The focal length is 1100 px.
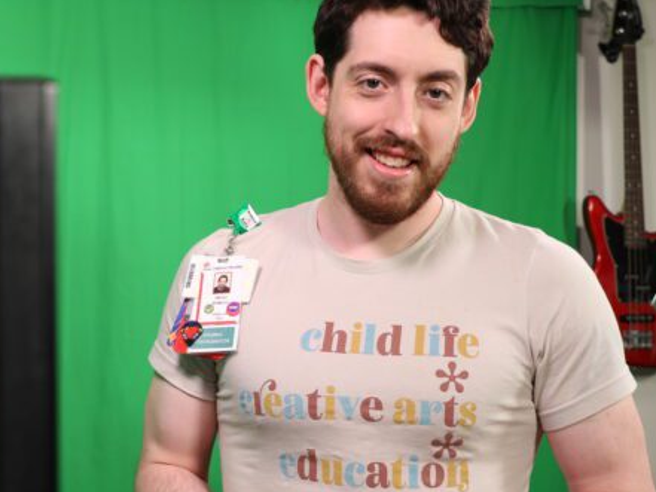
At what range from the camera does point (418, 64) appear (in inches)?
57.6

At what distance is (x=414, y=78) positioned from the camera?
1463mm

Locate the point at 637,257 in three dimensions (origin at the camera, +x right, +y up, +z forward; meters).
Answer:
(0.98, -0.04, 3.59)

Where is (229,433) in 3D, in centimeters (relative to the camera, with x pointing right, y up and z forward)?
(-13, -25, 146)

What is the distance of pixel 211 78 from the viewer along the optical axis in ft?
11.2

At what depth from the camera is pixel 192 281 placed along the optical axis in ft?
4.90

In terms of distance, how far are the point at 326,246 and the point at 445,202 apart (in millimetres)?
176

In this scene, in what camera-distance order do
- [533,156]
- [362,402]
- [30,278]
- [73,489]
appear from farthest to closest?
[533,156], [73,489], [362,402], [30,278]

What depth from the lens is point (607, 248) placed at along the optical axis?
3589 mm

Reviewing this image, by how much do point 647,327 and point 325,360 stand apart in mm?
2420

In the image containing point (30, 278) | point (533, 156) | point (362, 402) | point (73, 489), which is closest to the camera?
point (30, 278)

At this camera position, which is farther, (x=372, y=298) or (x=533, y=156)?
(x=533, y=156)

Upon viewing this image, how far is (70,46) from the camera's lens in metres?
3.15

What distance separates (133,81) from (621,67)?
1.72 m

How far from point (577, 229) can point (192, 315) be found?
8.36 feet

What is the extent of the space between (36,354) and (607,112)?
3.70m

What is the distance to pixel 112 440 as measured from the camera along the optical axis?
311cm

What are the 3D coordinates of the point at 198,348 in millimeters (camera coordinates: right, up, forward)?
(-173, -137, 1447)

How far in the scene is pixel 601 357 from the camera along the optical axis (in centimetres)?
139

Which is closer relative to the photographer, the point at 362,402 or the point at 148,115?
the point at 362,402

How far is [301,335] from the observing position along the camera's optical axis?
1.43 metres

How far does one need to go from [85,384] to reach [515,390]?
194cm

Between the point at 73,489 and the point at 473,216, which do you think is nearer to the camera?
the point at 473,216
